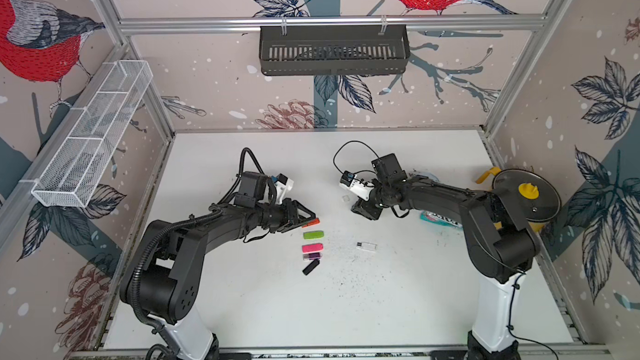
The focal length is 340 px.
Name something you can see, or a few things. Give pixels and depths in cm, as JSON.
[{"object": "black usb drive", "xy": [309, 268], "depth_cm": 89.9}, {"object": "pink usb drive", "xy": [306, 248], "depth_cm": 93.3}, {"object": "black wire basket", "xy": [284, 50], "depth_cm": 96.0}, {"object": "white wire shelf", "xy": [69, 183], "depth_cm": 70.3}]
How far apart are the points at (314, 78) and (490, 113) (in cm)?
65.7
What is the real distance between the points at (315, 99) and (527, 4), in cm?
67.0
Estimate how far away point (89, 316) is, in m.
0.840
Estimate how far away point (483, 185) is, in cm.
103.2
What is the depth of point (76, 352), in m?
0.790
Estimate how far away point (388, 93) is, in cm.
116.9
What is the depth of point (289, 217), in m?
0.808
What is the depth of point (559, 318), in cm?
82.5
